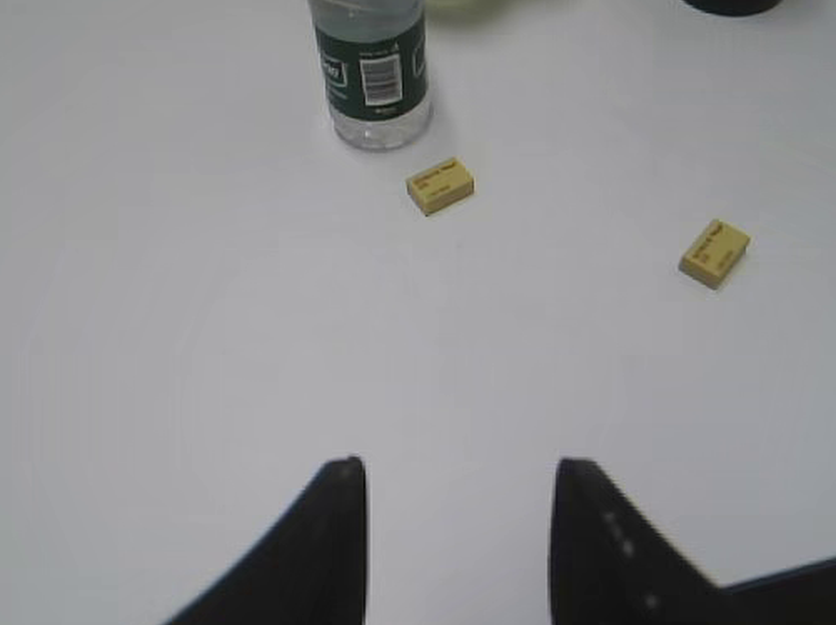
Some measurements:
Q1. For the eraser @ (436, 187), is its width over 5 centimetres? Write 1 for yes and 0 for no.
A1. 0

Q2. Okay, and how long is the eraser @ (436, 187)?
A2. around 33 millimetres

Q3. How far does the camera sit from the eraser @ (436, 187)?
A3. Its depth is about 440 millimetres.

